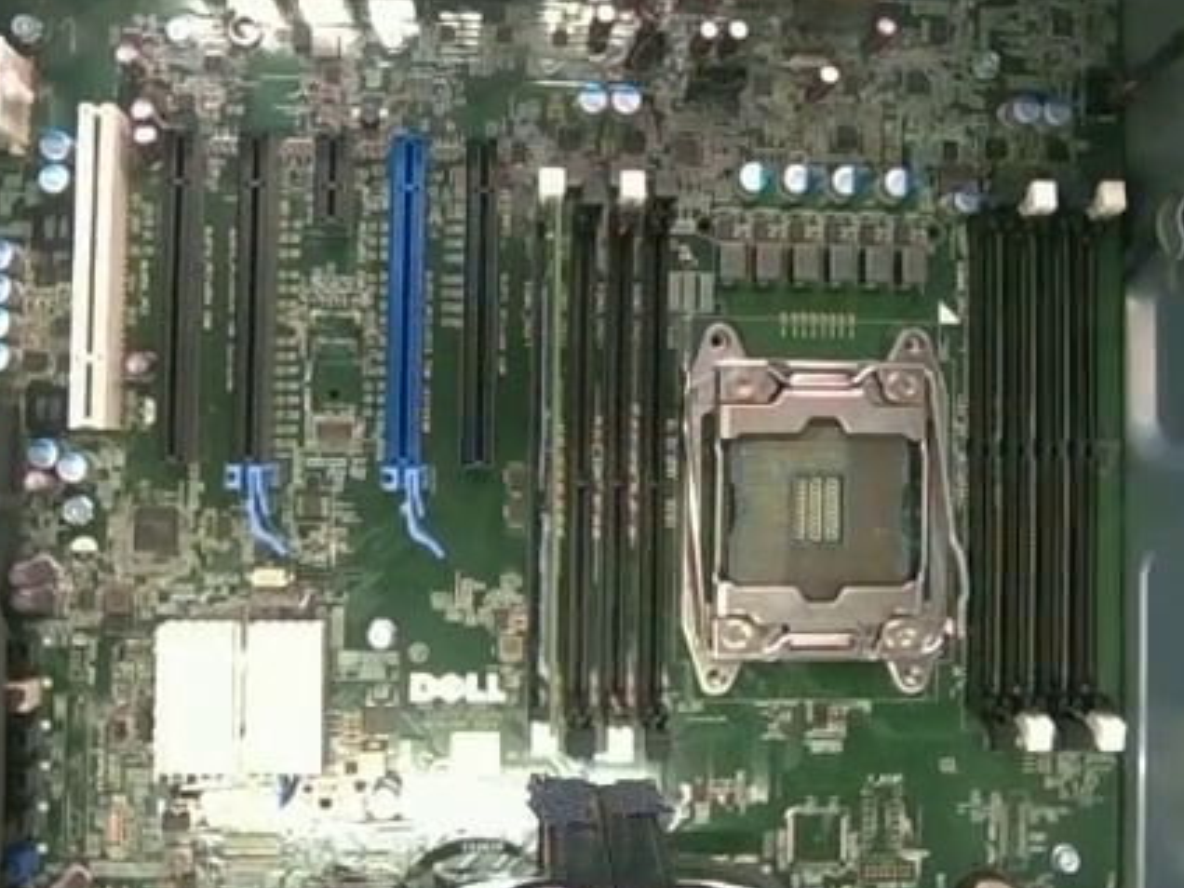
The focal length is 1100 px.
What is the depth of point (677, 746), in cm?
30.6
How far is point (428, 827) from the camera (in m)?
0.301
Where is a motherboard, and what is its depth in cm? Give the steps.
Location: (565, 381)
Edges: (28, 479), (1117, 461)
Apparent span = √((1117 - 28)² + (479 - 461)²) = 1089 px
Physical span ≈ 30.2 cm
Depth = focal length · physical span / apparent span = 1100 · 30.2 / 1089 = 30.5 cm
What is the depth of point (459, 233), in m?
0.307
